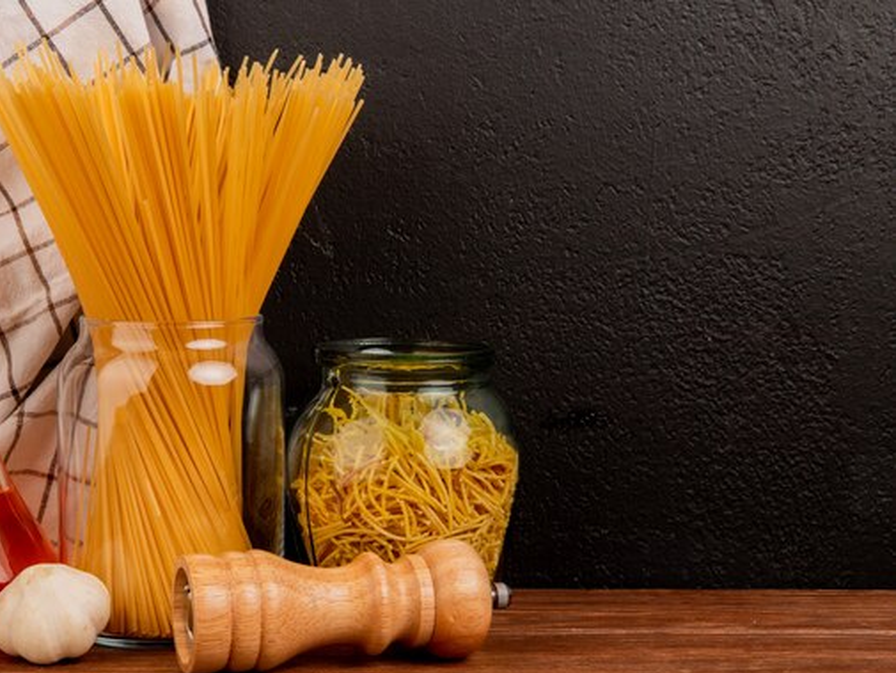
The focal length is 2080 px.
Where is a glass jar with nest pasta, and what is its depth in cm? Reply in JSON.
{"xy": [401, 451], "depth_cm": 95.3}
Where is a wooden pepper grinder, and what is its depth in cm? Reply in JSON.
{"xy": [327, 608], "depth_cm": 88.8}
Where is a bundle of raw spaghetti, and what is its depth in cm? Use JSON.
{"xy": [164, 267], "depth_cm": 91.3}
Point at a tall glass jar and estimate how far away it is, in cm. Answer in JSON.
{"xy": [165, 457], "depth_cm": 92.5}
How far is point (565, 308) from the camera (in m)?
1.08
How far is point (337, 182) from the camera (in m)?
1.08
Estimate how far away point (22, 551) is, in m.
0.94
